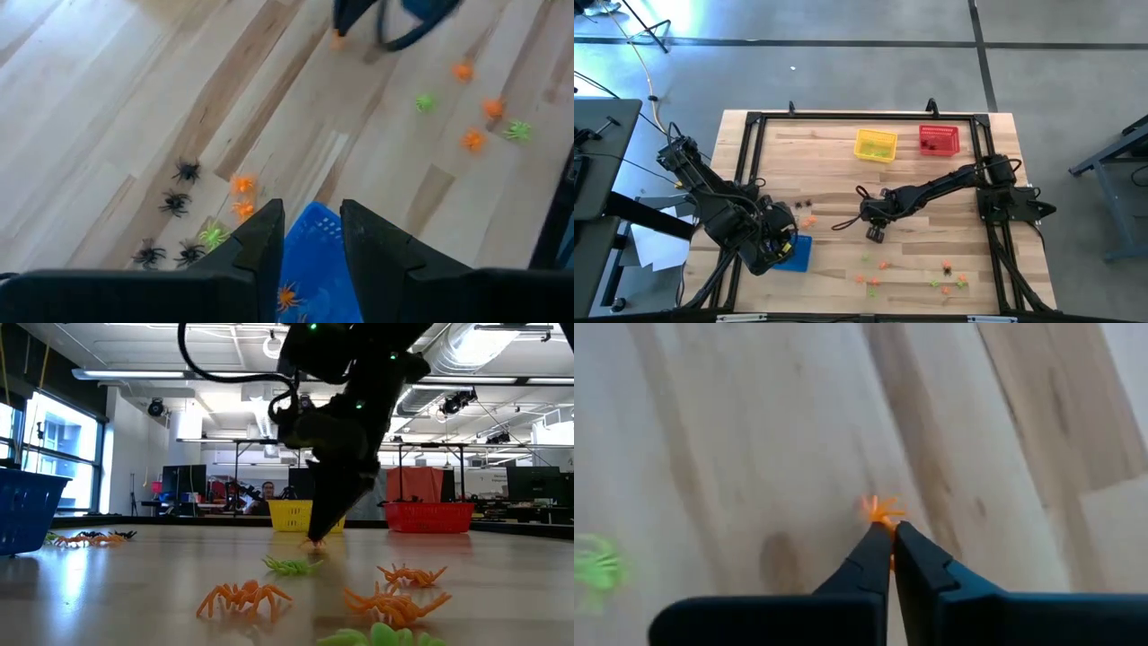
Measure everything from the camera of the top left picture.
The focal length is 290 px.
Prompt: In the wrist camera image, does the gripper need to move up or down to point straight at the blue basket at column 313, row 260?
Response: Down.

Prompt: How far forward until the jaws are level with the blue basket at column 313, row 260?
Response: About 5.8 in.

